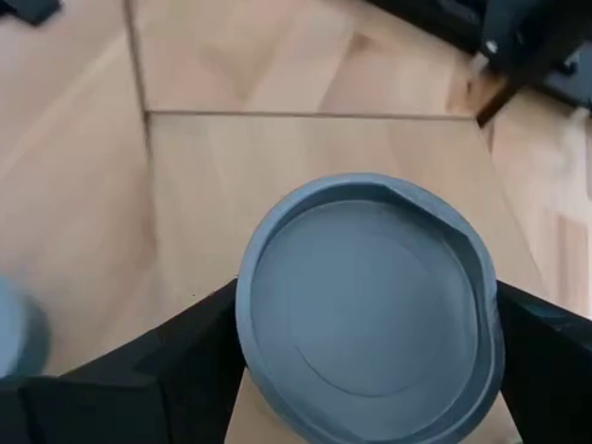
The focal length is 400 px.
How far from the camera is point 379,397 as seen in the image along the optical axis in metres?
0.090

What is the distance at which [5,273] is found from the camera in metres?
0.196

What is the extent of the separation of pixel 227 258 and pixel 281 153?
6.3 centimetres

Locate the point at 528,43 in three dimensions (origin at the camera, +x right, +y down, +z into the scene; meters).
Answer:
(0.204, -0.157, 0.331)

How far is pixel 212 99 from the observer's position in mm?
267

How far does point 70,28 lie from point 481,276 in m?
0.291

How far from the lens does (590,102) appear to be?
1.076 feet

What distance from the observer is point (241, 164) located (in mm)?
196

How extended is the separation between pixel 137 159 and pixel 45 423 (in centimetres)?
21.4

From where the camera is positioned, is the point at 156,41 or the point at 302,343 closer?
the point at 302,343

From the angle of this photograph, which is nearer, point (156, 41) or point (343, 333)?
point (343, 333)

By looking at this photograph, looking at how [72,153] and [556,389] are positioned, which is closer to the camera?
[556,389]

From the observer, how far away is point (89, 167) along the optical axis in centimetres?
22.8

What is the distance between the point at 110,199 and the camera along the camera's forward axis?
0.223 m

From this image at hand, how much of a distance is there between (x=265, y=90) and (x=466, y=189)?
0.151m

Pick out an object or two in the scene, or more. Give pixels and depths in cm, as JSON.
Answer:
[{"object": "tabletop", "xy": [38, 160], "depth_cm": 22.4}, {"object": "light wooden board", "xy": [247, 173], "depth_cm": 19.4}]

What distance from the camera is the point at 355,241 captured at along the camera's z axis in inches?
4.08

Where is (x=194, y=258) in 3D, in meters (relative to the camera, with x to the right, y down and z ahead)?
(-0.042, 0.015, 0.171)
